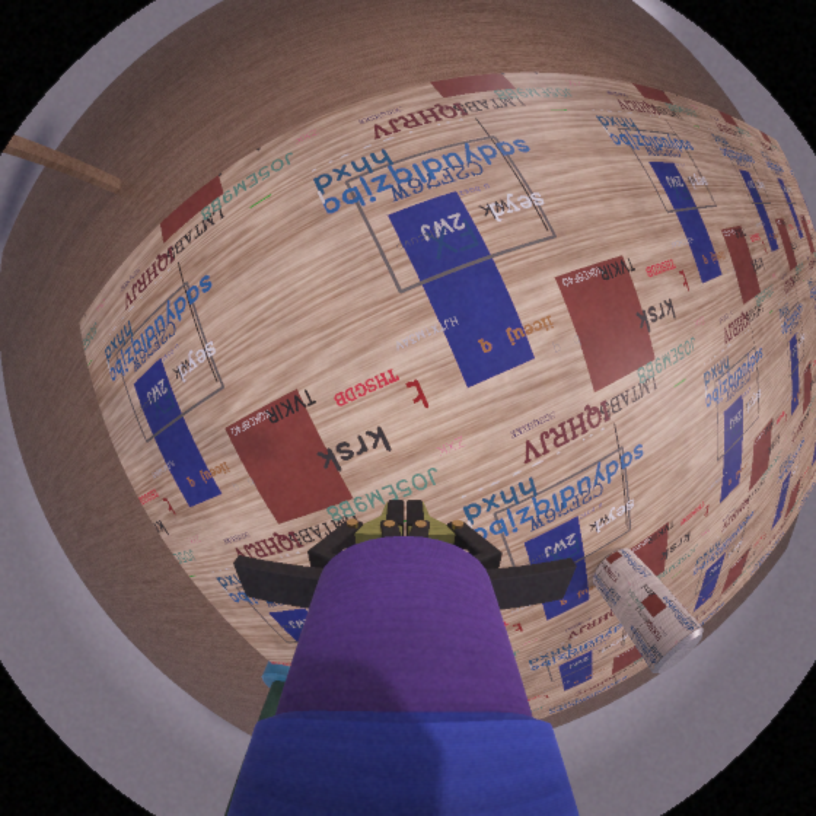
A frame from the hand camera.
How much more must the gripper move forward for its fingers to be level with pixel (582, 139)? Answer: approx. 7.9 centimeters
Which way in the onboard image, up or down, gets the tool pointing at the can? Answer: down
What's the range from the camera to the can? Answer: approx. 14.7 centimeters
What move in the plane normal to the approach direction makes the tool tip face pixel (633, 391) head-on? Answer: 18.8 centimeters to the right, 5.2 centimeters up
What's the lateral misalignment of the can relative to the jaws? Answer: 19.7 centimeters to the right
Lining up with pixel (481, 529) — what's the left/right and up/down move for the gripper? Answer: 6.1 centimeters to the right, 6.2 centimeters down
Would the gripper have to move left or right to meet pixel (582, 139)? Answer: right
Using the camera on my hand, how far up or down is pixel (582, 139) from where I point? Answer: 28.1 centimeters up
